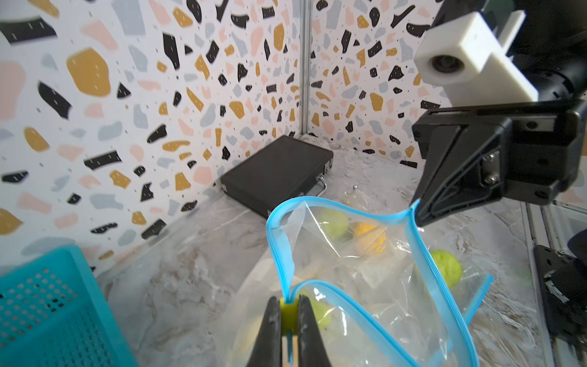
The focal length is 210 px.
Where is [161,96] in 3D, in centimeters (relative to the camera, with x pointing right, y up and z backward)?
(-26.9, 18.4, -43.2)

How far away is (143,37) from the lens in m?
0.376

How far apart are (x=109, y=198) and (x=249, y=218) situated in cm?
29.0

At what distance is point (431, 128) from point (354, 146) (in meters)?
0.660

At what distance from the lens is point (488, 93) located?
157 mm

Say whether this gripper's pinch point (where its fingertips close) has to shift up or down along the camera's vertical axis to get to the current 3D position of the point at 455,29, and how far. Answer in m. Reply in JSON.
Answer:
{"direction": "up", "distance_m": 0.139}

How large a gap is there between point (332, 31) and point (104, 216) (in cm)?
79.1

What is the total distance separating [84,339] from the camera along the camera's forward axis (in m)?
0.342

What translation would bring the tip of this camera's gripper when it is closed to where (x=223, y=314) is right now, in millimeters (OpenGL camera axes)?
(-120, -160, -278)

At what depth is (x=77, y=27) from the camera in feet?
1.014

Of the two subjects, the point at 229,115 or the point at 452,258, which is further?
the point at 229,115

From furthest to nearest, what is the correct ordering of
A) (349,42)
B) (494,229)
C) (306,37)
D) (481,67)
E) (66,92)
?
(306,37) > (349,42) > (494,229) > (66,92) > (481,67)

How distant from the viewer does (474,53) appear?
0.397ft

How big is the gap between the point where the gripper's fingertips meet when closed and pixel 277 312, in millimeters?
13

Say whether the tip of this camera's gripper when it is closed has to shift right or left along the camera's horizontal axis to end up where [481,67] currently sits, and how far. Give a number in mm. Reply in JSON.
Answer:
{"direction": "right", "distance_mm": 117}

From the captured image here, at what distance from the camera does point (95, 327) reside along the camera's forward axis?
14.04 inches

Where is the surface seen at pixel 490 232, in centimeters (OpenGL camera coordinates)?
(48.2, -9.5, -49.6)

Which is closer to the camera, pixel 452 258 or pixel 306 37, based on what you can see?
pixel 452 258

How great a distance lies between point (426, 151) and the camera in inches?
8.35

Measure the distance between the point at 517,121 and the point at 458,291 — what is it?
36.5cm

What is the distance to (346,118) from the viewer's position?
2.604 feet

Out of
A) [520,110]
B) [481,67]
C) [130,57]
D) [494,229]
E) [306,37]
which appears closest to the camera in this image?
[481,67]

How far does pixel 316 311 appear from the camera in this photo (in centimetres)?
32.2

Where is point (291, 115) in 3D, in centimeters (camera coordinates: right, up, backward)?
(0.5, 28.4, -83.4)

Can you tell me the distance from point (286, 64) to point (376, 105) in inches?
13.28

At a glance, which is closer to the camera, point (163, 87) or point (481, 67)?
point (481, 67)

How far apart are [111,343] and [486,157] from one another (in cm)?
42.9
